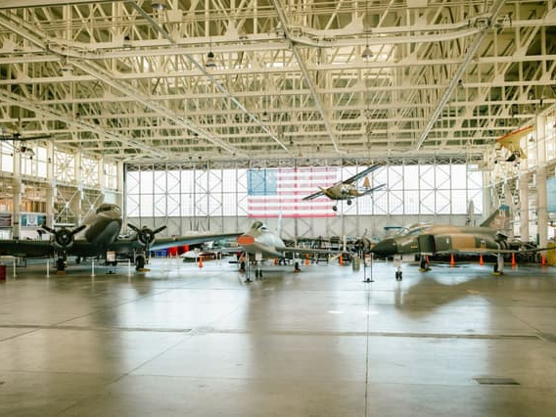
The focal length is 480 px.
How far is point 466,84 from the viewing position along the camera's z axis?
22987 mm

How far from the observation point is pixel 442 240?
2306 cm

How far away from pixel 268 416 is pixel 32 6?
1432 centimetres

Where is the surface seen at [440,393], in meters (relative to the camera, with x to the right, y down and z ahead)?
(2.02, 2.30, 5.94)

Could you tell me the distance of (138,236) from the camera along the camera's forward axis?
2739 centimetres

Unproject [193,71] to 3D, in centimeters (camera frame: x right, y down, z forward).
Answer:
(-380, -613, 2137)

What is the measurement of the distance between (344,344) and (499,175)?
3749 cm

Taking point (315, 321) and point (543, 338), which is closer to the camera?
point (543, 338)

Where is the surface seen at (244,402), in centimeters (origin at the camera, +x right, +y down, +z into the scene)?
(-40, 230, 564)

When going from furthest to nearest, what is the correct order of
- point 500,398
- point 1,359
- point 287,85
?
1. point 287,85
2. point 1,359
3. point 500,398

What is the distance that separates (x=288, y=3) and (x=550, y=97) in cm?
2004

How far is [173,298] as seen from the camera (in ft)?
49.8

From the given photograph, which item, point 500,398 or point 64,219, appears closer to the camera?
point 500,398

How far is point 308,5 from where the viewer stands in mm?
17034

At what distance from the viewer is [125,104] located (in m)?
35.4

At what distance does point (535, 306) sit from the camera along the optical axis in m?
13.0

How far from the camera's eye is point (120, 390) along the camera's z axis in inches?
242

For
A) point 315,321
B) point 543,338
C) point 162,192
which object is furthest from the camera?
point 162,192

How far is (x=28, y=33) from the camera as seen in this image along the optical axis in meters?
16.9

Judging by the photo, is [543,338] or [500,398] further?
[543,338]

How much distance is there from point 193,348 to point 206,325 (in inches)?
86.4

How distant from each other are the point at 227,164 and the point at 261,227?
2727cm

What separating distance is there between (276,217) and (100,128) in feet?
69.4
